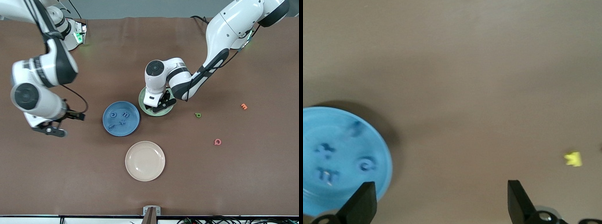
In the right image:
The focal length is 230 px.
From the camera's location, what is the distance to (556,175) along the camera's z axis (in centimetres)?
44.3

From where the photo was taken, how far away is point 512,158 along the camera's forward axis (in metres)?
0.421

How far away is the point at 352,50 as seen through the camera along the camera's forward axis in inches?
13.13

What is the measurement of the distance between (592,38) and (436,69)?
0.264m

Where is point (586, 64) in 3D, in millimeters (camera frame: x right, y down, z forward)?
(230, -82, 375)

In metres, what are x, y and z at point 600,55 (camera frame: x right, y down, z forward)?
(0.255, -0.097, 0.373)

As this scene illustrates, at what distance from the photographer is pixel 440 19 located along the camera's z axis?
33.1 cm

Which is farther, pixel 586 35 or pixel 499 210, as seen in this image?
pixel 499 210

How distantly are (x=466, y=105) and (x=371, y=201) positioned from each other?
256mm

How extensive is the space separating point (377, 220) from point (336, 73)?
0.932 ft

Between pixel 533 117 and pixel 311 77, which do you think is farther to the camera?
pixel 533 117

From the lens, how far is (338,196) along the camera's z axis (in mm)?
397

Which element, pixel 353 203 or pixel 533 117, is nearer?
pixel 353 203

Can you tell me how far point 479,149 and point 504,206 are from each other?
14.3cm

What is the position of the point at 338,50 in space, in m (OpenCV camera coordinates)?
(-0.170, -0.092, 0.332)

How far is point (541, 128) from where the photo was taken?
407mm

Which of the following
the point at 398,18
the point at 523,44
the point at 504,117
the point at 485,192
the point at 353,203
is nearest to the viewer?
the point at 353,203

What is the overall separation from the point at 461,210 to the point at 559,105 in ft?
0.906

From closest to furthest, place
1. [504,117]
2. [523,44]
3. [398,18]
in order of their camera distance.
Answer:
[398,18], [523,44], [504,117]

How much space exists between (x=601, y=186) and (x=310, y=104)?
572mm

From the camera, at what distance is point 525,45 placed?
0.355 meters

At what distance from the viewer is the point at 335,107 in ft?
1.176

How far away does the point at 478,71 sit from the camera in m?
0.362
